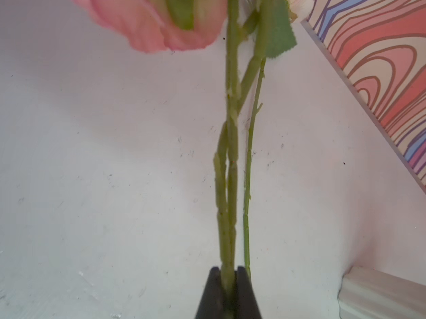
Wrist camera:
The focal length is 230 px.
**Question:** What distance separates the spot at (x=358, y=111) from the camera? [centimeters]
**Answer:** Around 36.1 cm.

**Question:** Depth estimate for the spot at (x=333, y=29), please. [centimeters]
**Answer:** It's 34.0 cm away.

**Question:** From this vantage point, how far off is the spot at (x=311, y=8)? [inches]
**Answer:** Looks like 11.5 in.

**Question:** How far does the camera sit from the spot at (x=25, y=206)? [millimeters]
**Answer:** Looks like 179 mm.

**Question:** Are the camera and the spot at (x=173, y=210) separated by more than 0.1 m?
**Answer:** yes

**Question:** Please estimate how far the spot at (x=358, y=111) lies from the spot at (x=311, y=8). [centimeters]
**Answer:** roughly 17.3 cm

